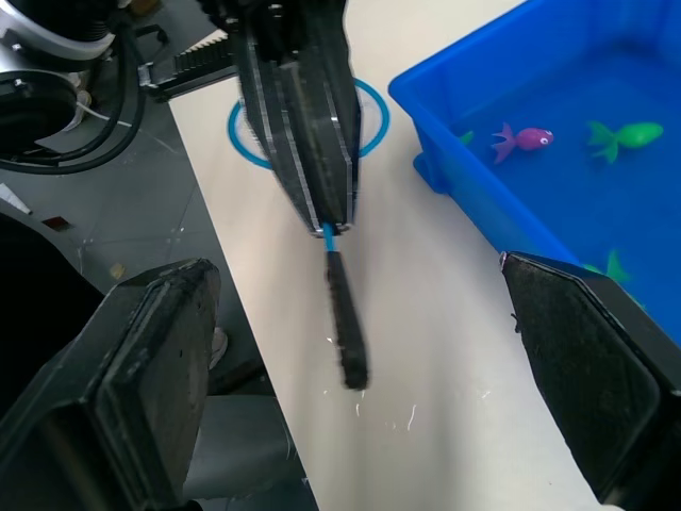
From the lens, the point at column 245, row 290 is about 34.2 cm away.
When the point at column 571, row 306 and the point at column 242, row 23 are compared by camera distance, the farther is the point at column 242, row 23.
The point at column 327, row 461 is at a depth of 24.3 cm.
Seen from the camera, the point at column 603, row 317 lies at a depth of 6.5 cm.
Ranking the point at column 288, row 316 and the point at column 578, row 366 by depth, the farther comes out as the point at column 288, row 316.
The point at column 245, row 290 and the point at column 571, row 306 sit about 29.5 cm from each other.
